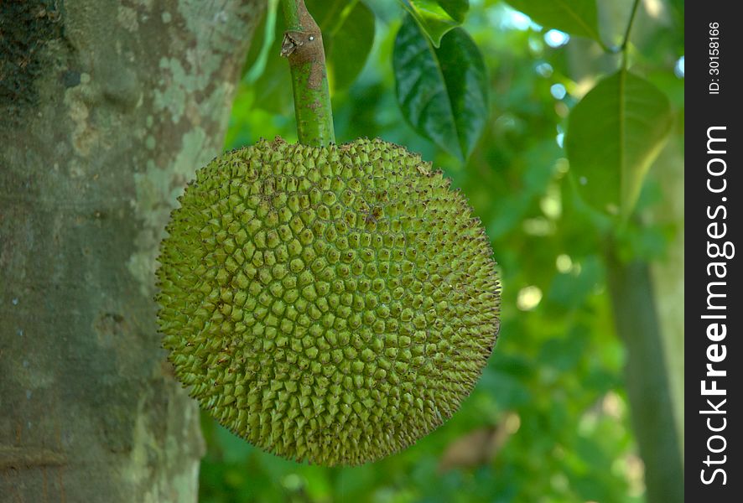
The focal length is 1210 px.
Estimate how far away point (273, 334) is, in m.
0.80
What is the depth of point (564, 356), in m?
1.46
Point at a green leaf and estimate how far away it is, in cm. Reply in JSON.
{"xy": [441, 86], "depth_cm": 103.3}
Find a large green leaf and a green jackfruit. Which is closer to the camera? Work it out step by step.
Large green leaf: pixel (617, 139), depth ≈ 111.4 cm
Green jackfruit: pixel (328, 297), depth ≈ 80.3 cm
Compare the depths: 80.3 < 111.4
Closer: green jackfruit
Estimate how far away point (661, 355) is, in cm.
146.0
